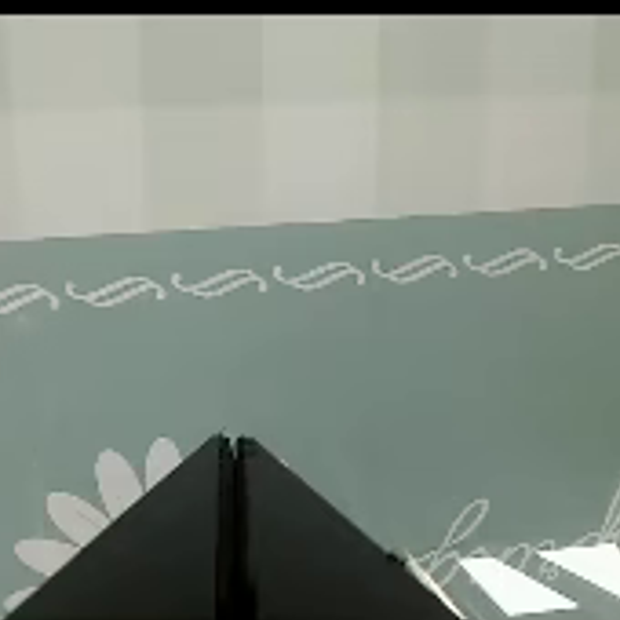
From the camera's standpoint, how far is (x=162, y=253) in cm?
28.7

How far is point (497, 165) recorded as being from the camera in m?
0.31

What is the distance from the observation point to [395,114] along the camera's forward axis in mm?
300

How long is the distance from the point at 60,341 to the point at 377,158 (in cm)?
12.3

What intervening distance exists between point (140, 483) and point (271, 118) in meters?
0.13

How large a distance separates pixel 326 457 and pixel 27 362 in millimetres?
112

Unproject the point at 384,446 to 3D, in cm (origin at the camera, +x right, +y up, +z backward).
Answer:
(2.8, -5.1, -32.5)

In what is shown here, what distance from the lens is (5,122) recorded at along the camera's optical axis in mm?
264

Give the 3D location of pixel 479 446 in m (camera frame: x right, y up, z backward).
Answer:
(0.064, -0.052, -0.336)

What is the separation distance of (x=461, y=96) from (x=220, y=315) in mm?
111

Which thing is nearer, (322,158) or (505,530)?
(322,158)

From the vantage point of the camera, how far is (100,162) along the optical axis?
10.82 inches

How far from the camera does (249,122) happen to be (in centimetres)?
28.6

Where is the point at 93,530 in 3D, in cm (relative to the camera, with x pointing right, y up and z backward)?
(-7.5, -7.7, -29.9)

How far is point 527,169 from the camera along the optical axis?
31.8 centimetres

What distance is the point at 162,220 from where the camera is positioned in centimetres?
28.4

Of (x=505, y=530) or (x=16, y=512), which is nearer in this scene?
(x=16, y=512)

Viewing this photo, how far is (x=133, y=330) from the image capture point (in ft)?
0.95

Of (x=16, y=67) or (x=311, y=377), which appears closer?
(x=16, y=67)

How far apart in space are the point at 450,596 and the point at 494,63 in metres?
0.20

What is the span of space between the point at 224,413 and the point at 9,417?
0.238 feet
